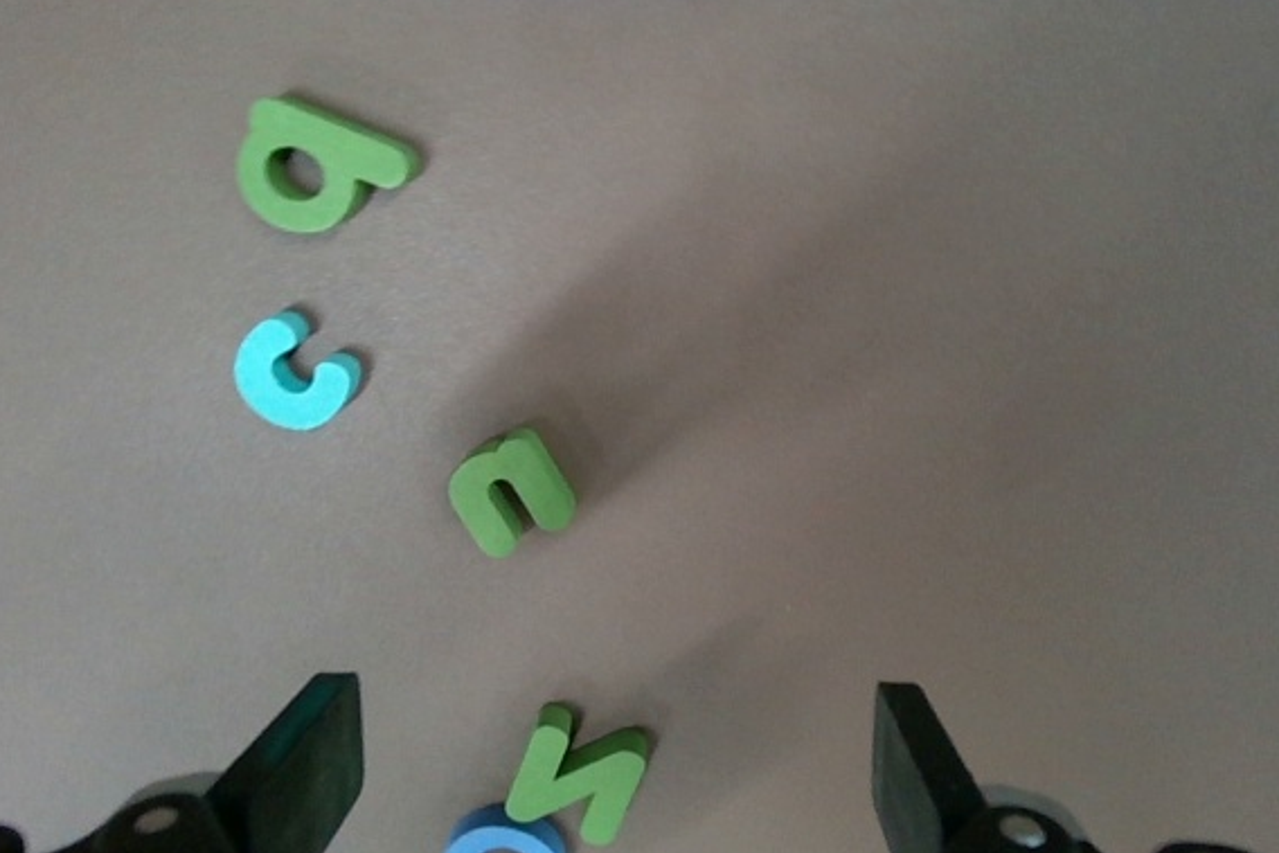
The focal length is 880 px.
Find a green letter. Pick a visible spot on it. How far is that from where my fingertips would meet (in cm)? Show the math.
Where the fingertips would meet: pixel (618, 724), depth ≈ 16.4 cm
Green letter: pixel (604, 773), depth ≈ 22.0 cm
Forward = object depth − fingertip depth = 22.0 − 16.4 = 5.6 cm
Right of the fingertips ≈ -0.7 cm
Down from the fingertips ≈ 3.3 cm
Total distance = √(forward² + right² + down²) = √(5.6² + (-0.7)² + 3.3²) = 6.5 cm
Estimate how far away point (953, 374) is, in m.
0.196
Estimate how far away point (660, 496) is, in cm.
20.5
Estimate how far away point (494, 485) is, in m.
0.199
